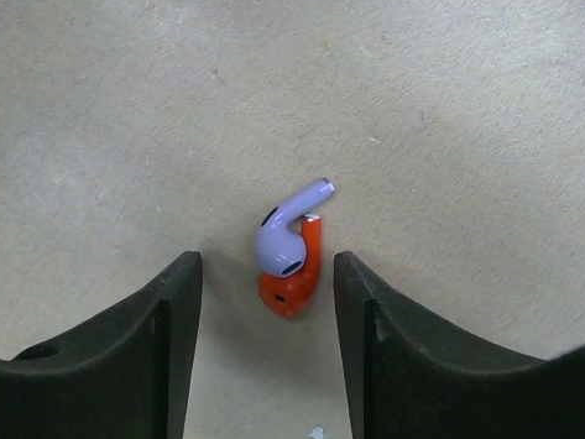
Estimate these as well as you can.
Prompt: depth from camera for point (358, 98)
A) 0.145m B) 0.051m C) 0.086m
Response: A)

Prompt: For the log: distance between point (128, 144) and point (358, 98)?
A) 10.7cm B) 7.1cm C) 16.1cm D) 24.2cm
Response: B)

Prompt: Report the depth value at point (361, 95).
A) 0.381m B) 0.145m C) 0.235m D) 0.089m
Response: B)

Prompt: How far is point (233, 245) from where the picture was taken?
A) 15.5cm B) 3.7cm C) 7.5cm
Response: A)

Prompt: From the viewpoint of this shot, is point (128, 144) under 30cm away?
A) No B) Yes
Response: B)

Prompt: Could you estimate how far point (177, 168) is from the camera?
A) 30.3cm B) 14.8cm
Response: B)

